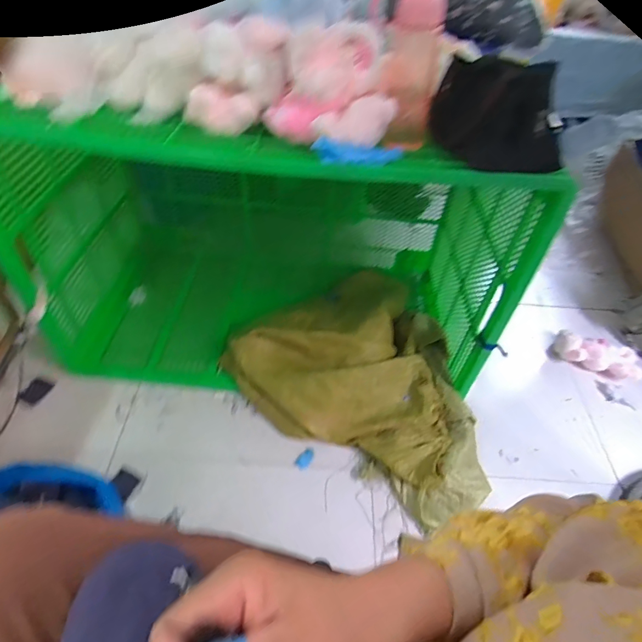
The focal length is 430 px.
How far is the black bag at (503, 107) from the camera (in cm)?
68.4
